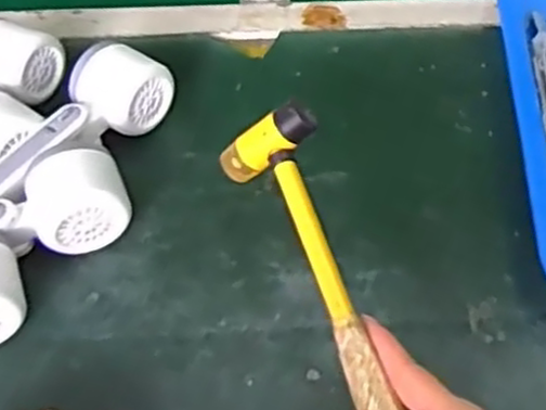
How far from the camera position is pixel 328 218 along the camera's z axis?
1.766ft

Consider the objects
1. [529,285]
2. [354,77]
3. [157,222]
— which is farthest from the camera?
[354,77]

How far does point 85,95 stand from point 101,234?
108 millimetres

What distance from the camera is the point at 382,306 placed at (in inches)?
19.44

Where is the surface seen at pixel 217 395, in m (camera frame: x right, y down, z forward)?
(-0.030, 0.109, 0.475)

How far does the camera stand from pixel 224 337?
0.495 meters

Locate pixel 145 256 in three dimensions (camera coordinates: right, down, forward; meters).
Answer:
(-0.082, 0.032, 0.536)

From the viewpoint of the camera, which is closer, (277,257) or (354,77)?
(277,257)

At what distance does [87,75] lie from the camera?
570 mm

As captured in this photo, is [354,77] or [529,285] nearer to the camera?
[529,285]

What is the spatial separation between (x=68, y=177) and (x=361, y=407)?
23.1 centimetres

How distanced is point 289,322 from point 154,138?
19.1cm

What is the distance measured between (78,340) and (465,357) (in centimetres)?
23.8

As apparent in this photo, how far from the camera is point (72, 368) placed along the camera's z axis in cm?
49.7

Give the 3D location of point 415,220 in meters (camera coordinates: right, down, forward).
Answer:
(0.101, 0.010, 0.536)

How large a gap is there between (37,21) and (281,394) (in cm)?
39.8

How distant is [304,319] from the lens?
497 mm

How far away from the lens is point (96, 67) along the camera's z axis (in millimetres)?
568

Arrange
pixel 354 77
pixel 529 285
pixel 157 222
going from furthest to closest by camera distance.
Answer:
pixel 354 77 > pixel 157 222 > pixel 529 285

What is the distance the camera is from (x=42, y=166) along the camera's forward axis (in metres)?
0.527

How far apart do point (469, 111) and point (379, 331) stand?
0.237 m

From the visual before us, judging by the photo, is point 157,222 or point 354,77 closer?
point 157,222

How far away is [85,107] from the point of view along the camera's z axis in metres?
0.561
